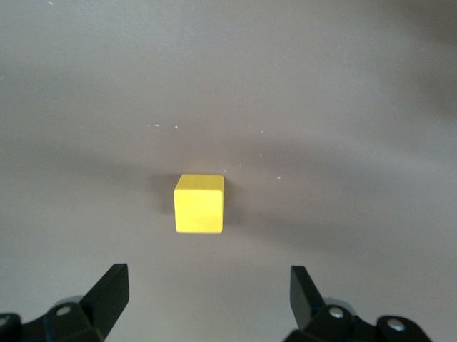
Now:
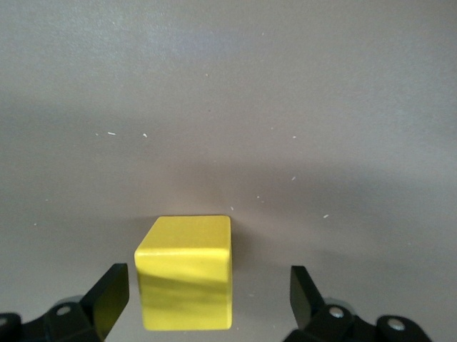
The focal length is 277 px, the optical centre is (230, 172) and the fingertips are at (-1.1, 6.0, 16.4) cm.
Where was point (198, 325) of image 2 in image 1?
[205, 230]
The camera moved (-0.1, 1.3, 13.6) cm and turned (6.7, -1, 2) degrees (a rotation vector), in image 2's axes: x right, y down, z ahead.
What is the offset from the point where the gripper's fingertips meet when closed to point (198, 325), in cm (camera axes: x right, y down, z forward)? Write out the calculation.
Match in image 1: (205, 230)
Lens distortion: small
Corrected for the turn = (205, 230) rotated by (-6.7, 1, -2) degrees = (212, 266)
Parallax in y = 266 - 325 = -59 px
Pixels from centre = 266 - 172 = 94 px
Depth = (focal length * move down - pixels from centre * move ahead) / parallax = (277 * 1.3 - 94 * 13.6) / (-59) = (360.1 - 1278.4) / (-59) = -918.3 / (-59) = 15.6 cm
Right of the camera ~ -1.8 cm
Down from the camera ~ 8.8 cm
From the fingertips = (right, down, depth) - fingertips = (-1.8, 8.8, 15.6) - (-1.1, 6.0, 16.4) = (-0.7, 2.8, -0.8) cm
Would closing now pinch that exact spot? no
